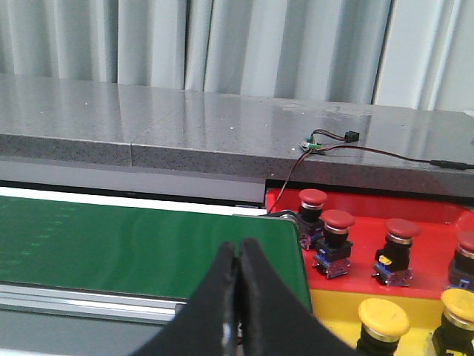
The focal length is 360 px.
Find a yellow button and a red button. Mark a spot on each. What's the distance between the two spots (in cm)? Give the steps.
Yellow button: pixel (379, 314), depth ≈ 28.3 cm
Red button: pixel (338, 219), depth ≈ 42.2 cm
Offset in the image plane ≈ 5.5 cm
Depth offset = 42.2 − 28.3 = 13.9 cm
Total distance = √(offset in the image plane² + depth offset²) = √(5.5² + 13.9²) = 14.9 cm
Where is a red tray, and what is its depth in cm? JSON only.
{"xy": [440, 220], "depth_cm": 59.2}
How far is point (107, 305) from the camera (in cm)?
30.0
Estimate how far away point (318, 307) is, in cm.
37.9
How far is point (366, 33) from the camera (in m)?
1.12
